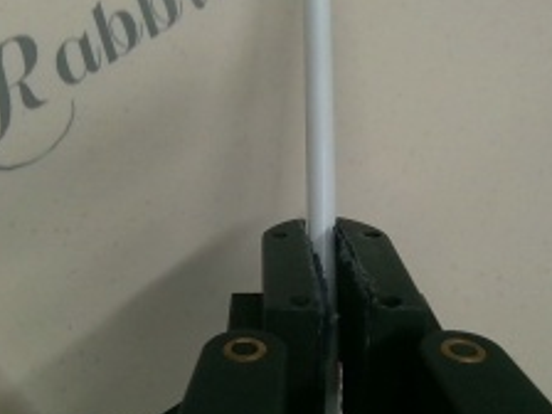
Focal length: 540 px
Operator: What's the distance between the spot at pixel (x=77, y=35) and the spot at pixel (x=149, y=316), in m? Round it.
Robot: Around 0.08 meters, point to point.
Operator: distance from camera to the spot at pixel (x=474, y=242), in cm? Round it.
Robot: Depth: 14 centimeters.
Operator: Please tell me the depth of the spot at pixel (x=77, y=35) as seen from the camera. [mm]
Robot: Its depth is about 147 millimeters.
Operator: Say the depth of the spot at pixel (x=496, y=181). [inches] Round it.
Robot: 6 inches or so.
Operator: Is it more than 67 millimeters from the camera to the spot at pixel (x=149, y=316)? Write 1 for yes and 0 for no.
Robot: 1
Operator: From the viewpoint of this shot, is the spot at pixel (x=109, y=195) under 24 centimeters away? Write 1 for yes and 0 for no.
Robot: 1
